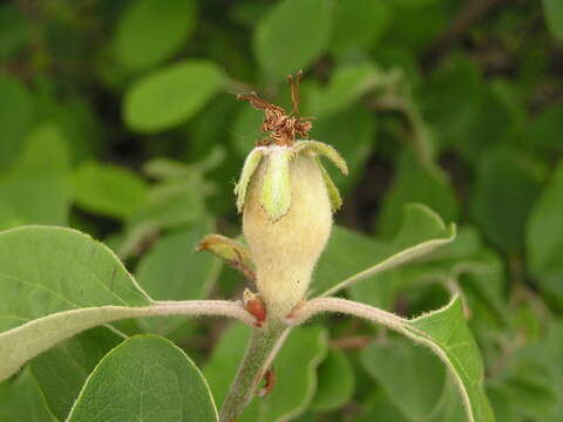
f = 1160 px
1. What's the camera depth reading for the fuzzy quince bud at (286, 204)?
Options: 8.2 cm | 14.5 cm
14.5 cm
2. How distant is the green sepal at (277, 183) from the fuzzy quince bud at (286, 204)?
0.3 cm
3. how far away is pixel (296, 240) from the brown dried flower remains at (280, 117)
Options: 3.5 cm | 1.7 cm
1.7 cm
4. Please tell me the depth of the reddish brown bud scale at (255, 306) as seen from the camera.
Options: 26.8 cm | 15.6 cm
15.6 cm
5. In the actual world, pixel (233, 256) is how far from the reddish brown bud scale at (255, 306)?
1.3 cm
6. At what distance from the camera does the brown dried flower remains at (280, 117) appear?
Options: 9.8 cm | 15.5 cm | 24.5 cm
15.5 cm
